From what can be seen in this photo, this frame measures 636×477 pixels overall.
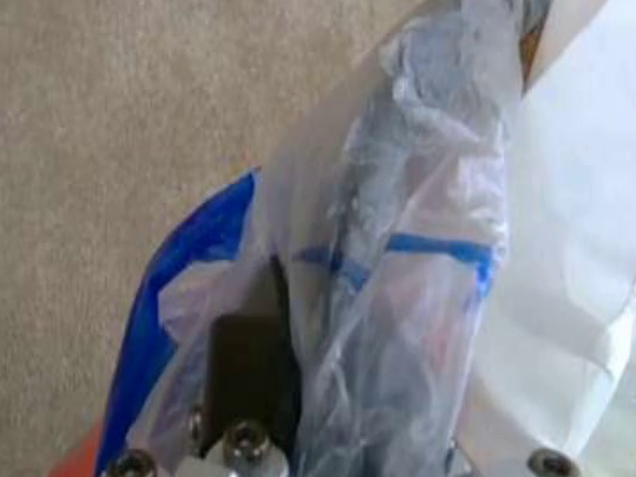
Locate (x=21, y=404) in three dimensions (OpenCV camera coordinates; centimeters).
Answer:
(-21.6, 9.0, 39.2)

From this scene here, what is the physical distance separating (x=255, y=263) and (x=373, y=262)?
35 millimetres

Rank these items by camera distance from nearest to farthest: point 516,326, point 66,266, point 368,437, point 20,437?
point 368,437
point 516,326
point 20,437
point 66,266

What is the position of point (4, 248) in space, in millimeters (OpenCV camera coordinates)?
(-236, 5, 411)

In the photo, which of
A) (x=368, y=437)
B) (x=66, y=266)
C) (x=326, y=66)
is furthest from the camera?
(x=326, y=66)

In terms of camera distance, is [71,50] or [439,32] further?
[71,50]

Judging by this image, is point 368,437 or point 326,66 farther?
point 326,66

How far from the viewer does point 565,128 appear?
120 mm

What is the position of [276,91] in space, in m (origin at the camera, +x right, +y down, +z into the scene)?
(-0.045, -0.116, 0.627)

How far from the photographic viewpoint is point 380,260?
0.345ft

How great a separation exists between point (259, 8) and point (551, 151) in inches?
21.94

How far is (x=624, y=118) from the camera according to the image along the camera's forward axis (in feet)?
0.40

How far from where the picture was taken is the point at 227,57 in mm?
594

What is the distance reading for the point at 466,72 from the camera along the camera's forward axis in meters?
0.12

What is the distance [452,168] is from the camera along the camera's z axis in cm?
11.0

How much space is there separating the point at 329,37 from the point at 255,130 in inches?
6.36

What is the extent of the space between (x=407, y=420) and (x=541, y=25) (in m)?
0.07

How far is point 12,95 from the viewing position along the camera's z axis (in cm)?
44.3

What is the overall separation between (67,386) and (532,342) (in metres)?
0.37

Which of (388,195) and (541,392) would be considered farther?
(541,392)

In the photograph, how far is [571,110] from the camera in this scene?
0.12 m

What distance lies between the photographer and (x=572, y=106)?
0.391ft
